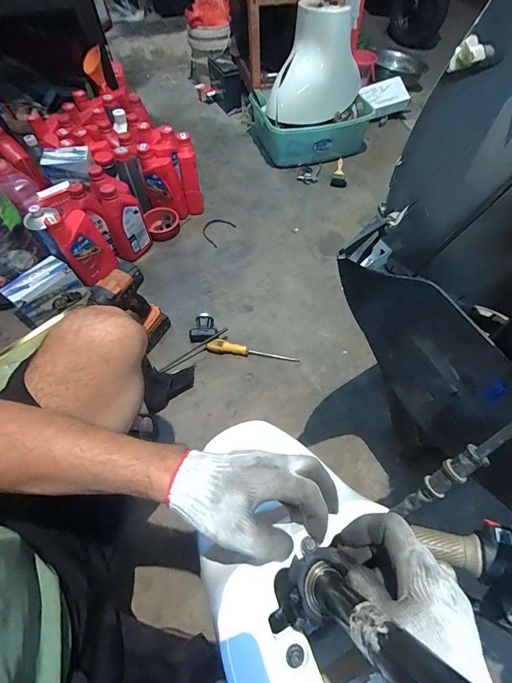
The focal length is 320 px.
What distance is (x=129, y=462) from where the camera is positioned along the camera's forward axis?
310mm

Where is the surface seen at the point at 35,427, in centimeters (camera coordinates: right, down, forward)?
(-20.2, 8.0, 31.3)

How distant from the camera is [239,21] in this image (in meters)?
1.584

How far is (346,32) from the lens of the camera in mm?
1107

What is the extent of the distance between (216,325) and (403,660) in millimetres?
829

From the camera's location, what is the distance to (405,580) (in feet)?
0.768

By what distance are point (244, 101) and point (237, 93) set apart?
0.047 meters

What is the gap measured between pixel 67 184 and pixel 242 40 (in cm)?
138.8

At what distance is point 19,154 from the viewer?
3.697 feet

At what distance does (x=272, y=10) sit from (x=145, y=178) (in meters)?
0.875

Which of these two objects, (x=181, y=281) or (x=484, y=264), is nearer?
(x=484, y=264)

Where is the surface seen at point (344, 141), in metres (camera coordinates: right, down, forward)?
(0.369, -0.827, 1.304)

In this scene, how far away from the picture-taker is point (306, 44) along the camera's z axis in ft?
3.713

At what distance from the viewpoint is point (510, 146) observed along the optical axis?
0.276m

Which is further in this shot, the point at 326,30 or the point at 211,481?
the point at 326,30

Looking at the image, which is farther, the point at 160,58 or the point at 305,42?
the point at 160,58

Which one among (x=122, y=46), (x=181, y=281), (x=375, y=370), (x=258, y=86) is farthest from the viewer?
(x=122, y=46)

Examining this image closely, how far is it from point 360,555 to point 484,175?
0.378 metres

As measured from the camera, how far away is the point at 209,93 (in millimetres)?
1604

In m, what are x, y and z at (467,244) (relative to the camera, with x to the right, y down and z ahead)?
(0.251, -0.115, 0.367)

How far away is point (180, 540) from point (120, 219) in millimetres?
858

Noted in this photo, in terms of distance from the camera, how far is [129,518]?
697 mm

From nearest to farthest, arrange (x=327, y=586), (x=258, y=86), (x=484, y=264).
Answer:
(x=327, y=586), (x=484, y=264), (x=258, y=86)
